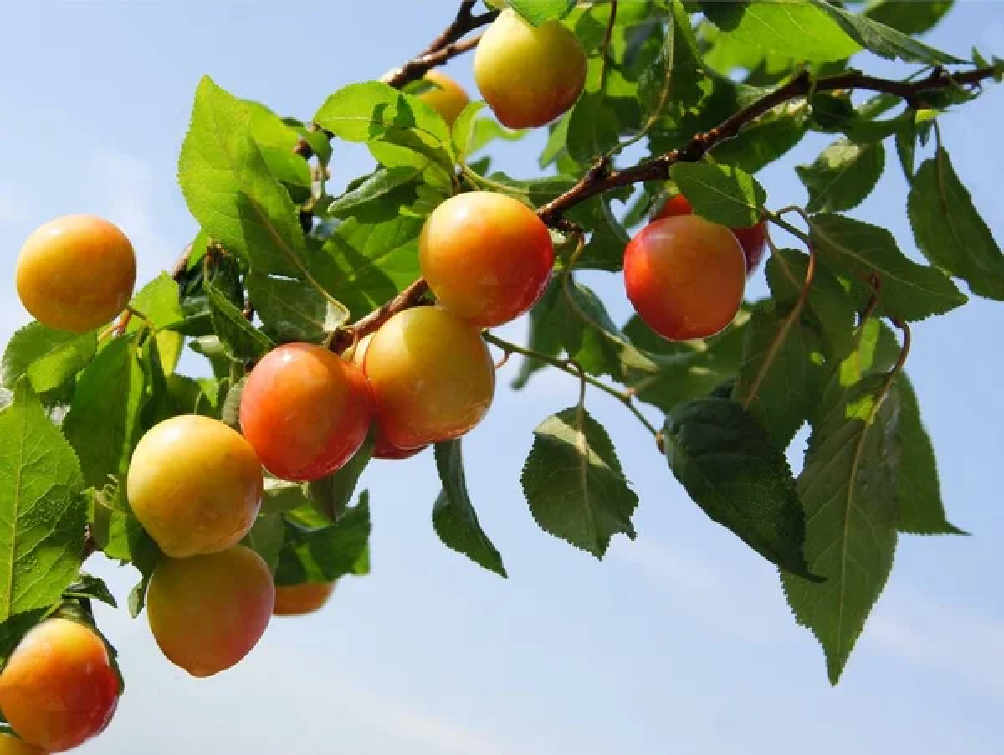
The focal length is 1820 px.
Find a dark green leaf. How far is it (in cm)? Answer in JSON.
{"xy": [845, 519], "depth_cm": 42.0}
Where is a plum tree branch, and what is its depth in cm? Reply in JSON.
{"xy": [686, 153], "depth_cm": 39.7}
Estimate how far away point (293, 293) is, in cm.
38.8
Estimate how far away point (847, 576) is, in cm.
41.7
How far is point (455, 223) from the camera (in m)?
0.368
